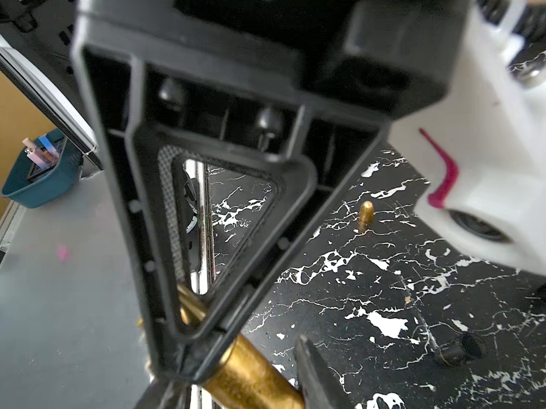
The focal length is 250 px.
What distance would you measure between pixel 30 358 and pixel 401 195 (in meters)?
0.663

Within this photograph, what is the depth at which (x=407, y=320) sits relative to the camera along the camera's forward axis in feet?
1.060

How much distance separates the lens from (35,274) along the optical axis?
0.475 meters

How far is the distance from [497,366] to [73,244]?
0.708 meters

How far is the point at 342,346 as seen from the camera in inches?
12.52

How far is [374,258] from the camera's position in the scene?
14.63 inches

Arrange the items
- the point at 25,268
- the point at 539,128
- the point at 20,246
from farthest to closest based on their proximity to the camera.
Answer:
the point at 20,246, the point at 25,268, the point at 539,128

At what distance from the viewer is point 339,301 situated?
0.348 metres

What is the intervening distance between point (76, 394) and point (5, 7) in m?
0.443

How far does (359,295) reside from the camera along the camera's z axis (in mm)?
348

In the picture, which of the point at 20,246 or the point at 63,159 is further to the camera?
the point at 63,159

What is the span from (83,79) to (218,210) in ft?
1.439

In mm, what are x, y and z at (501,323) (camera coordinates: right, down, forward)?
(251, 123, 308)

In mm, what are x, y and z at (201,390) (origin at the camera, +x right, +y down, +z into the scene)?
(-96, 230, 317)

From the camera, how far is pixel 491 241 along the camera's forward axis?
9.0cm

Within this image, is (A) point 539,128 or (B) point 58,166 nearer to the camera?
(A) point 539,128

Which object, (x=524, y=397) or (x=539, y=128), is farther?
(x=524, y=397)

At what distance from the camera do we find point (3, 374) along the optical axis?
36.6cm

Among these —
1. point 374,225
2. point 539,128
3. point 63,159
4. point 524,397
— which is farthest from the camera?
point 63,159

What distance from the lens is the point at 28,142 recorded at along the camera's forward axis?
622 millimetres

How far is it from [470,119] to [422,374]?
0.313m

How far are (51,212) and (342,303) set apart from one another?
0.707 m

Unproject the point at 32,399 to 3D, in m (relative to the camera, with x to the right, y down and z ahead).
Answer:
(-0.369, 0.280, 0.337)
